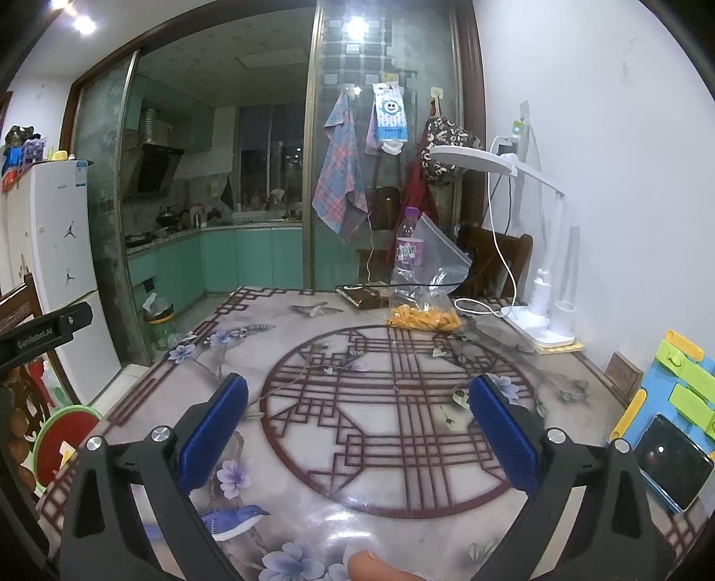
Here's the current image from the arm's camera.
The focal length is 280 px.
distance camera to point (268, 228) ... 258cm.
point (445, 148) distance to camera ... 40cm.
range to point (397, 184) ... 112cm.
viewer distance to point (352, 274) ... 133cm.
point (253, 114) farther than point (547, 497) by ... 261cm.
